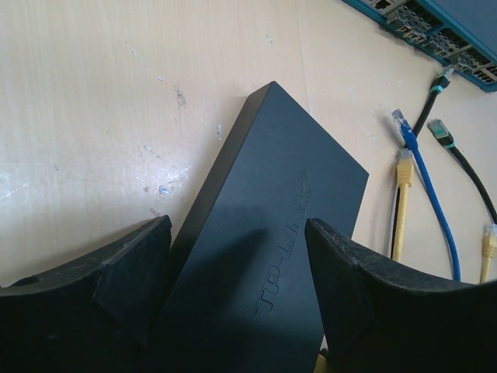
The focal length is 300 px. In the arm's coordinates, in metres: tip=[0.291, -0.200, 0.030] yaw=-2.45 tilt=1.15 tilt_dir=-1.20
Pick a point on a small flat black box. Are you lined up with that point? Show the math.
Small flat black box: at (264, 234)
Spot straight below the gripper: (238, 223)
Error right in the image ~ 0.014 m
Error up in the image ~ -0.005 m
Image right, in the arm's axes = (cos(yaw), sin(yaw)) = (cos(-2.45), sin(-2.45)) = (-0.770, -0.638)
Image up, in the arm's axes = (-sin(yaw), cos(yaw)) = (0.638, -0.770)
Move = error right * image right + error up * image up = 0.014 * (-0.770, -0.638) + (-0.005) * (0.638, -0.770) = (-0.014, -0.005) m
Goal = tip + move = (0.291, -0.200) + (-0.014, -0.005) = (0.277, -0.205) m
Distance to move = sqrt((-0.014)**2 + (-0.005)**2) = 0.015 m
Lined up (within 0.02 m)? 0.015 < 0.02, so yes
